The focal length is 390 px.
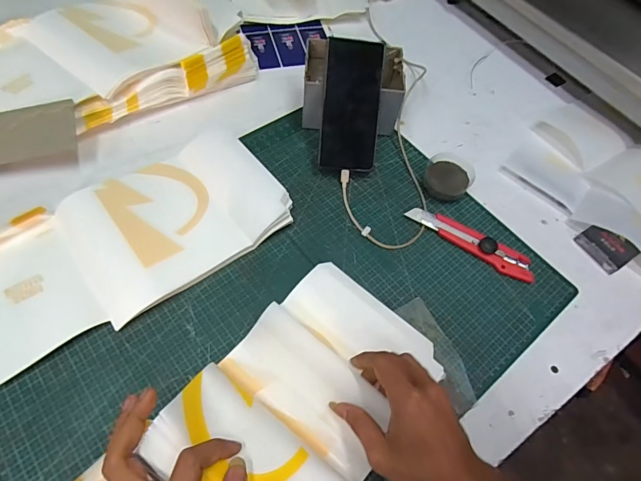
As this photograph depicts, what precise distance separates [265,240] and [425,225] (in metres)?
0.21

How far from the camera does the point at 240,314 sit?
43.6 cm

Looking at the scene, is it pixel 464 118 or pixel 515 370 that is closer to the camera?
pixel 515 370

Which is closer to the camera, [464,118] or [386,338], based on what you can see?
[386,338]

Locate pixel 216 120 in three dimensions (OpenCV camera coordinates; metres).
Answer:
(-0.153, -0.177, 0.577)

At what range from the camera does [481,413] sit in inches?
15.96

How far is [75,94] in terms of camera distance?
512 millimetres

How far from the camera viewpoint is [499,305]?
0.47m

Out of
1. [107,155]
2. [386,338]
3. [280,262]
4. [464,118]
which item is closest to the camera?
[386,338]

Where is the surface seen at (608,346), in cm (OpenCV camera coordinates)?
(33.3, 12.2, 45.2)

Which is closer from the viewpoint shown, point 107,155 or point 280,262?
point 280,262

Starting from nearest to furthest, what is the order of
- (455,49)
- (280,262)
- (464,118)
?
(280,262) → (464,118) → (455,49)

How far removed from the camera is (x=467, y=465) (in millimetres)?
304

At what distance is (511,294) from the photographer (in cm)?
47.2

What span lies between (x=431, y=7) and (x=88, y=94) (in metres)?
0.66

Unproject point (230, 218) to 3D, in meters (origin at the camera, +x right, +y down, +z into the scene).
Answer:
(-0.111, -0.027, 0.481)

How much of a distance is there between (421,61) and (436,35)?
93 millimetres

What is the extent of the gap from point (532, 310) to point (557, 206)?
175 mm

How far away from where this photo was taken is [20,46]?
0.55m

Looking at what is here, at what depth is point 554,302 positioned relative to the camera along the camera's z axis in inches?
18.57

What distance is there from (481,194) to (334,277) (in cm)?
25.9

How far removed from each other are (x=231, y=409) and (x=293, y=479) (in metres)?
0.07

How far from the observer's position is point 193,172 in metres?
0.51
